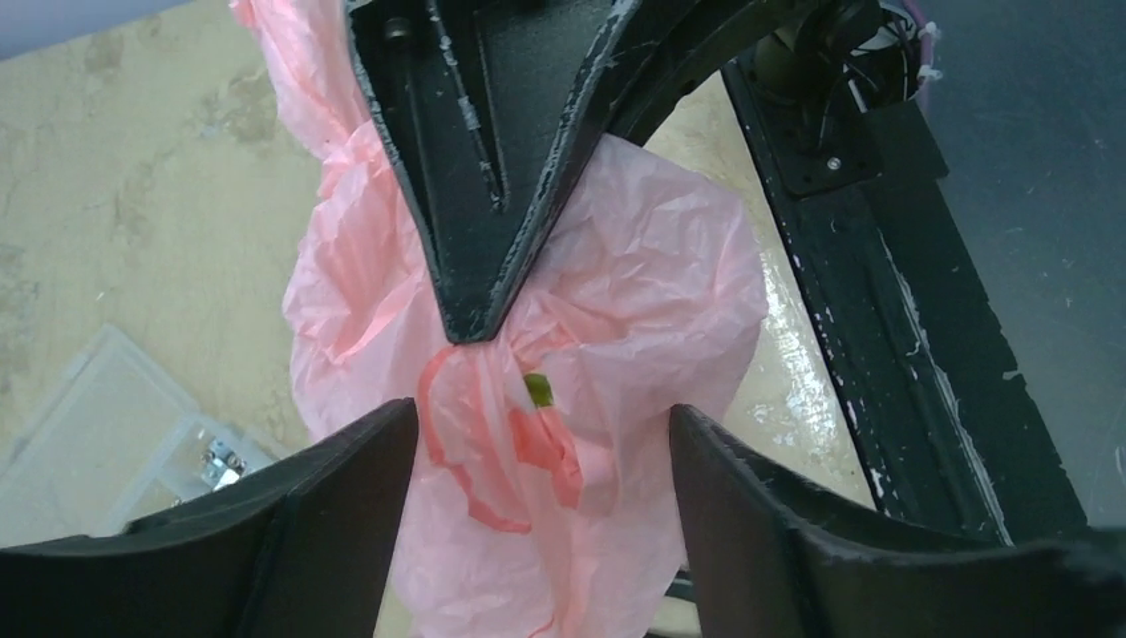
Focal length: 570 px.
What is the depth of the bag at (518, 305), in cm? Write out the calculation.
Physical size ≈ 12.8 cm
Endpoints: (296, 340), (760, 267)
Apparent size = sqrt((760 - 296)^2 + (340 - 267)^2) = 470 px
Depth = focal length * physical size / apparent size = 570 * 12.8 / 470 = 15.5 cm
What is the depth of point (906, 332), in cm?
38.6
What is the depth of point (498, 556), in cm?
16.5
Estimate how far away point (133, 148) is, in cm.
52.2
